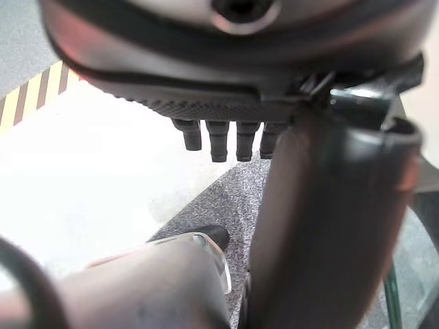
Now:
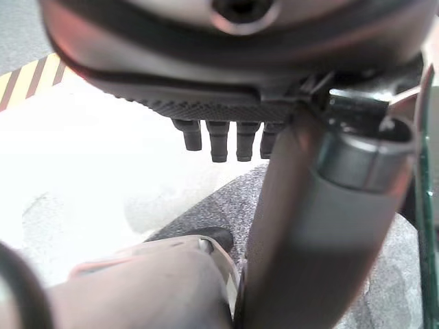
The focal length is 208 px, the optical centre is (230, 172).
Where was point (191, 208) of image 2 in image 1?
[185, 206]
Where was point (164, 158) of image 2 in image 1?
[152, 163]
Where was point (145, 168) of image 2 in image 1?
[135, 175]
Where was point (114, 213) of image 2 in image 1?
[112, 222]
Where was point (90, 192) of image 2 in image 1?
[87, 205]
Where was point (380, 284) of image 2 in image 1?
hidden
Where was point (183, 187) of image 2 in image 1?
[174, 188]
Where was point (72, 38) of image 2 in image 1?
on the gripper
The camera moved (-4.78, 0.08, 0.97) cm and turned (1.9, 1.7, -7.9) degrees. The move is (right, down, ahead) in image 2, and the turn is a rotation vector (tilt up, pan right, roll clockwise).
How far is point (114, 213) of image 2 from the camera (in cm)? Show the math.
Same point in image 1: (112, 222)
Lens distortion: small
Corrected for the turn = (112, 222) rotated by (-1.9, -1.7, 7.9) degrees = (96, 213)
Disparity in x = 96 − 114 = -18 px
Pixels from centre = 96 − 230 = -134 px
Depth = (focal length × move right − pixels from centre × move ahead) ÷ disparity = (208 × (-4.78) − (-134) × 0.97) ÷ (-18) = (-994.24 − (-129.98)) ÷ (-18) = -864.26 ÷ (-18) = 48.0 cm
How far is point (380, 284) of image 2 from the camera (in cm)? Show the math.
Same point in image 1: hidden, so can't triangulate
Estimated depth ≈ 56.8 cm
